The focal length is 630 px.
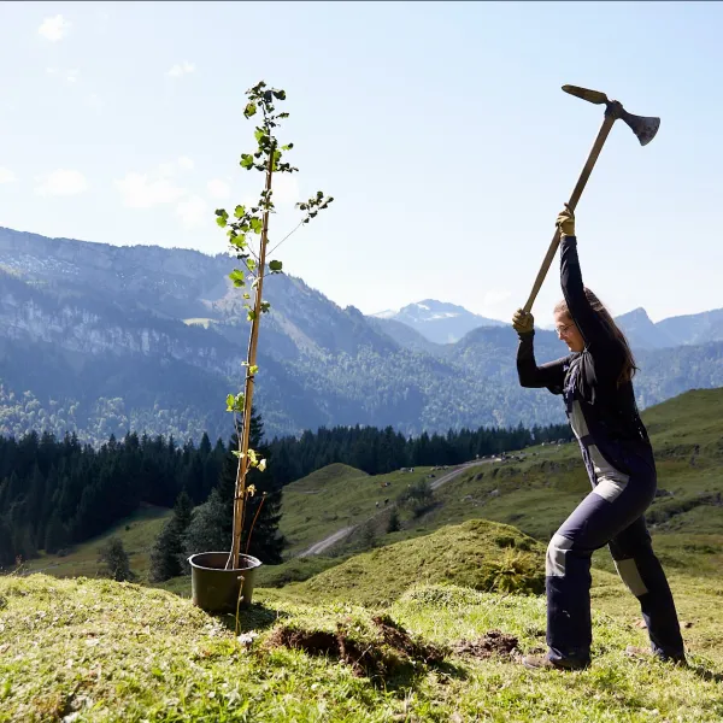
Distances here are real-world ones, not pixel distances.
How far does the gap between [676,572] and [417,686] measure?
20.3 m

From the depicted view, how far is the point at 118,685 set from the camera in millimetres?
5020

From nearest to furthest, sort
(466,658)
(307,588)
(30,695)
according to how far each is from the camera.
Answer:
1. (30,695)
2. (466,658)
3. (307,588)

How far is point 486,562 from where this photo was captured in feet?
50.5

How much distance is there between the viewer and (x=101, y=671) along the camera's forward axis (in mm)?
5281

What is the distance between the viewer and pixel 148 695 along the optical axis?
195 inches

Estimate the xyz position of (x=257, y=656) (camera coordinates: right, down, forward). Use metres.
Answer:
(-0.97, 2.74, 5.88)

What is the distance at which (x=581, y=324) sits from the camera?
6.51 meters

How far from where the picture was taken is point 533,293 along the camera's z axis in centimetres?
782

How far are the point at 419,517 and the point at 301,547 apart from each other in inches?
592

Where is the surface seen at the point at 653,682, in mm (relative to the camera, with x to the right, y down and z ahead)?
(2984, 3280, 6445)

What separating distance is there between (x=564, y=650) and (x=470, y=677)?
41.9 inches

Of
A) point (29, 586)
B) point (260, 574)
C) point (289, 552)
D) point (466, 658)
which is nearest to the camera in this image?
point (466, 658)

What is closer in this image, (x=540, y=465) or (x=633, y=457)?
(x=633, y=457)

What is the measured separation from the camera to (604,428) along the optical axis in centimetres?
663

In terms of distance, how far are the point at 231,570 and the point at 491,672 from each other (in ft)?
11.9

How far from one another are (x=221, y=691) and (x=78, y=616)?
12.4 feet

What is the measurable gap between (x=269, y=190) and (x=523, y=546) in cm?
1177

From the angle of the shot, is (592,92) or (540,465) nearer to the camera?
(592,92)

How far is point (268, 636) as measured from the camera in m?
6.51

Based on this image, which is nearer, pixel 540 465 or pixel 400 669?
pixel 400 669

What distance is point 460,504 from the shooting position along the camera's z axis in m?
75.0

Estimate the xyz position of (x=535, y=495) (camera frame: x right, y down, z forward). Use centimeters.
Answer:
(1786, 1378, 6475)
